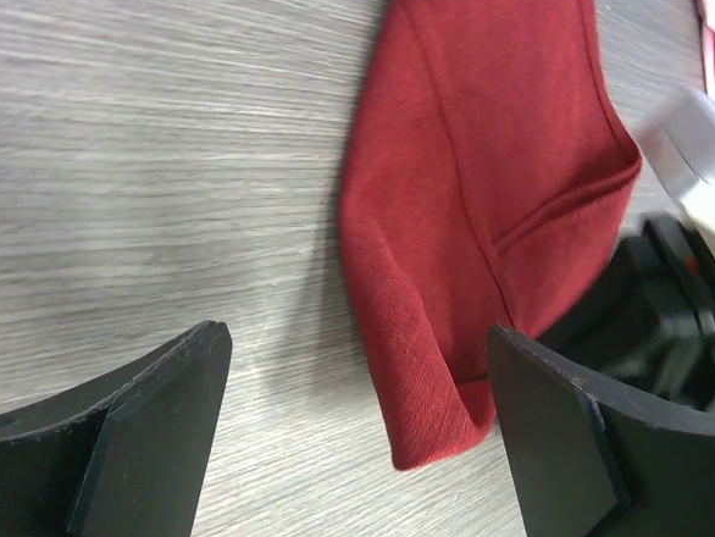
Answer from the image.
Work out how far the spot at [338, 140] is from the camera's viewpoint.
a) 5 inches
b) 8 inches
b)
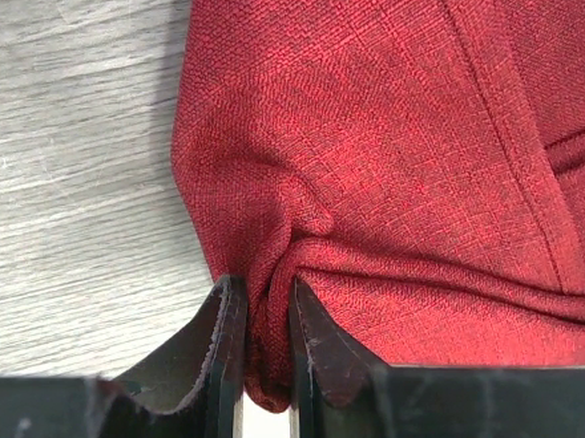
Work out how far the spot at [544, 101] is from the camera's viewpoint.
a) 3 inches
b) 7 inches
b)
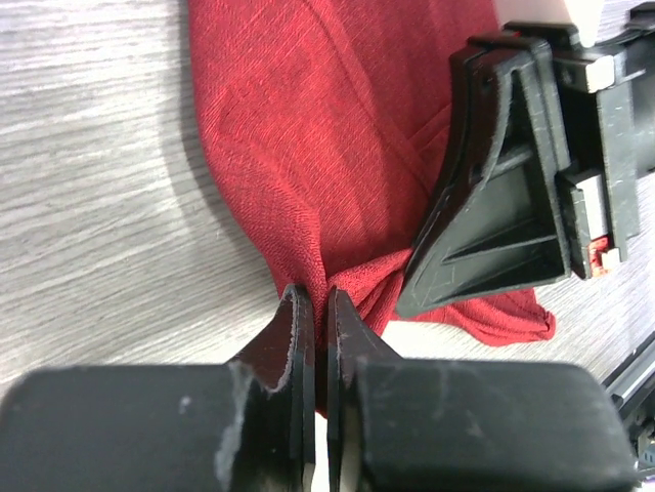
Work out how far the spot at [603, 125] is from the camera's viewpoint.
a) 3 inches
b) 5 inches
b)
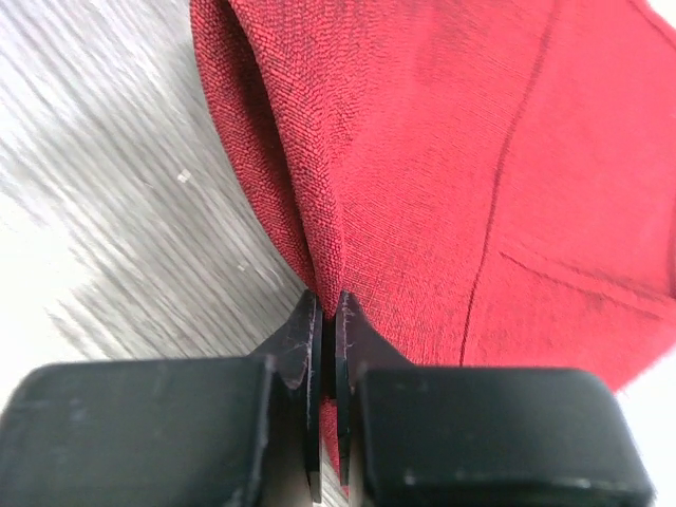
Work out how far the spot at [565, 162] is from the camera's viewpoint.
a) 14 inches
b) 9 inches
b)
